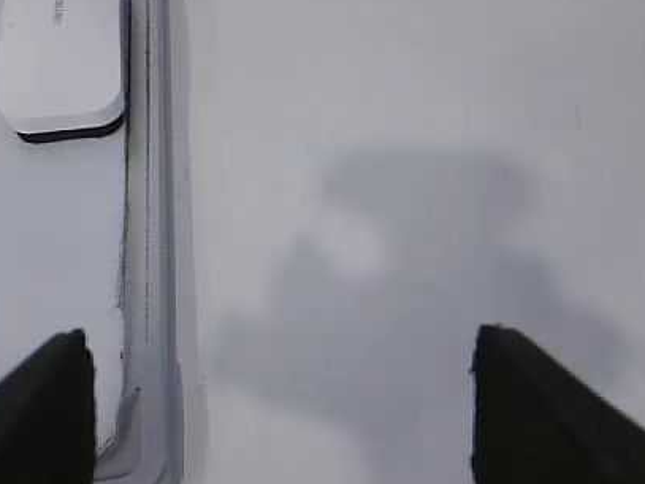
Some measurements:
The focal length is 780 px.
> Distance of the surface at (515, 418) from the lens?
Around 10cm.
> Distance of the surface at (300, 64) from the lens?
Around 43cm.
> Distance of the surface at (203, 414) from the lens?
Around 32cm.
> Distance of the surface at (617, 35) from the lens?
Around 45cm.
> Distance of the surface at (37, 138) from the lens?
Around 38cm.
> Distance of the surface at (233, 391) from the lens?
Around 33cm.
